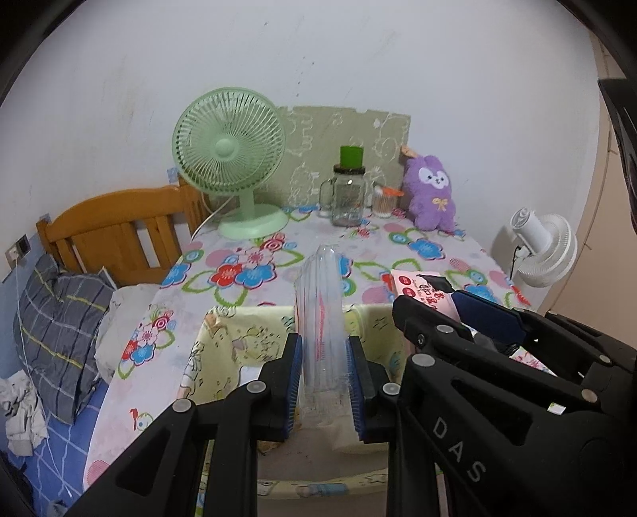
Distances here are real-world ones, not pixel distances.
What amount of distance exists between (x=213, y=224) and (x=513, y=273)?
972 millimetres

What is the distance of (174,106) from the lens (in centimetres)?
44.7

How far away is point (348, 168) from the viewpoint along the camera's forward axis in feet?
1.611

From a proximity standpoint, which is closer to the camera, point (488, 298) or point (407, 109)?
point (488, 298)

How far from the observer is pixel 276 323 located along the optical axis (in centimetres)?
21.6

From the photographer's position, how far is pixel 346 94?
489mm

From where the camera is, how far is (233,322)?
215 millimetres

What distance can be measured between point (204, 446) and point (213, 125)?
43.8 centimetres

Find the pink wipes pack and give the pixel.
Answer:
(414, 284)

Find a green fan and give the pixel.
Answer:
(231, 159)

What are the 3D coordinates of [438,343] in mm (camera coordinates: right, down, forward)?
(41, 23, 78)

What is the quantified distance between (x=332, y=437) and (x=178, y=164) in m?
0.492

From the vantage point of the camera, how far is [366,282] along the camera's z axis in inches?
15.77

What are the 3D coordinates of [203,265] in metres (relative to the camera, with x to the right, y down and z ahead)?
(-0.230, -0.026, 0.440)

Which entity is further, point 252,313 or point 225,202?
point 225,202

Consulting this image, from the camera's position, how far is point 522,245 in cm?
61.7

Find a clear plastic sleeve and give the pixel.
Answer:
[321,314]

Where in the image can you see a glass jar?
[348,195]

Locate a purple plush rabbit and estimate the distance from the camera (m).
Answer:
(432, 195), 0.540 m

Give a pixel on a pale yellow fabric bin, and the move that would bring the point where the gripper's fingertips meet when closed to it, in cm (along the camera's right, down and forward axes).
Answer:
(235, 342), offset (-8.6, 3.0, 10.0)

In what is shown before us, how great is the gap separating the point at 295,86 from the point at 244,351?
59.8 cm

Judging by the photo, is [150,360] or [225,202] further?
[225,202]

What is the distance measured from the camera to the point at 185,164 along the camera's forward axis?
1.230 feet
